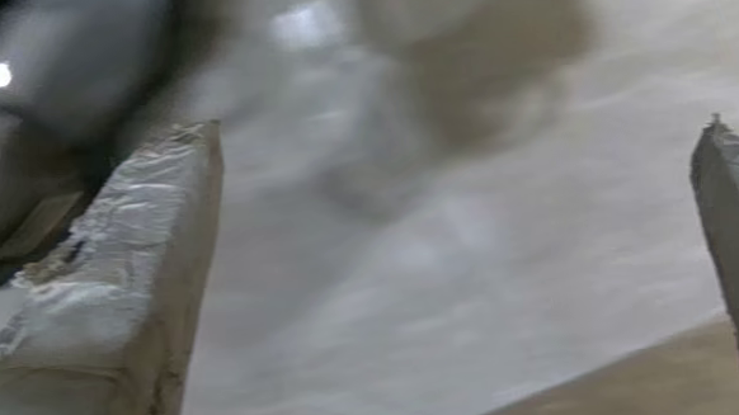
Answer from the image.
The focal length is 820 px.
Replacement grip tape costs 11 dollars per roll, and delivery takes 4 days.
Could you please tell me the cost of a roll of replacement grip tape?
11 dollars
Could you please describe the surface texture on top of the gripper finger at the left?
Wrinkled and shiny, with ragged edges
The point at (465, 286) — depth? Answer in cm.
72.1
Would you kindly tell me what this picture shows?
A blurry close-up shows two worn gripper fingers on either side of a pale greyish surface, with a blurred brownish shape near the top and dark shapes at the upper left.
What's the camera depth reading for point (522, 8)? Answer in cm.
63.8
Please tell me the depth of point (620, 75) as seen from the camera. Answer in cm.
64.0
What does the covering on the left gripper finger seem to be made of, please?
Silvery tape or foil
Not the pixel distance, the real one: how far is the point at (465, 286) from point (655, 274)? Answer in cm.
16.5
